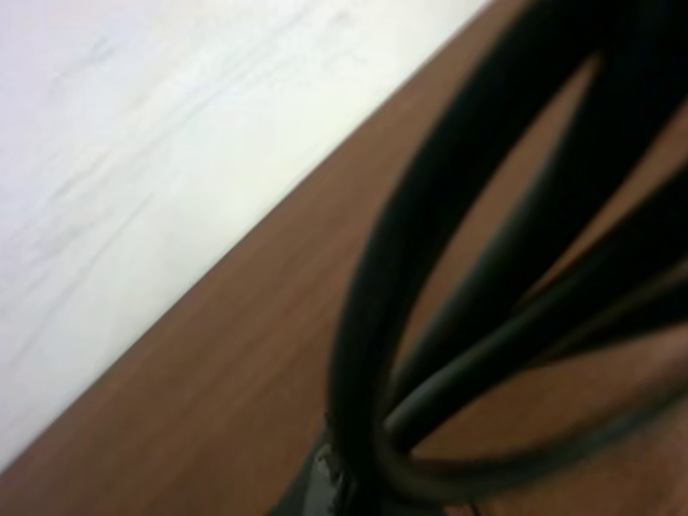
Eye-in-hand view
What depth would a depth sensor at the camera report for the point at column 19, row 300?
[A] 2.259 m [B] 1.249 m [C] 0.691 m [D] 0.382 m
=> D
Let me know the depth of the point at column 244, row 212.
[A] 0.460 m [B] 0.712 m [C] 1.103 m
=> A
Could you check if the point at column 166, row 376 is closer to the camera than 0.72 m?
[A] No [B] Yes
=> B
